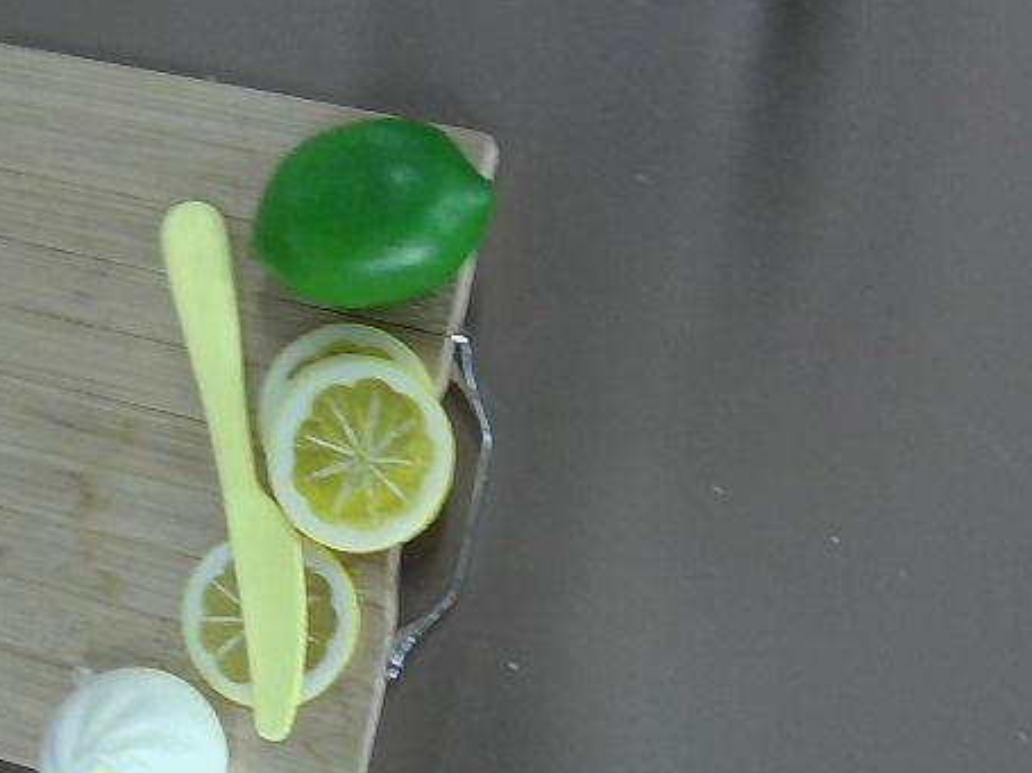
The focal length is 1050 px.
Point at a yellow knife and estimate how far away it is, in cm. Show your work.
Position in the image: (193, 234)
Opposite edges: (192, 201), (294, 720)
Apparent span = sqrt((294 - 192)**2 + (720 - 201)**2) = 529 px
Physical span ~ 17.0 cm
Distance from the camera = focal length * physical span / apparent span = 1050 * 17.0 / 529 = 33.7 cm
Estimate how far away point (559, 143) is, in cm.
34.2
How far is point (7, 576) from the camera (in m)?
0.358
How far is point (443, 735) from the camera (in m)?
0.354
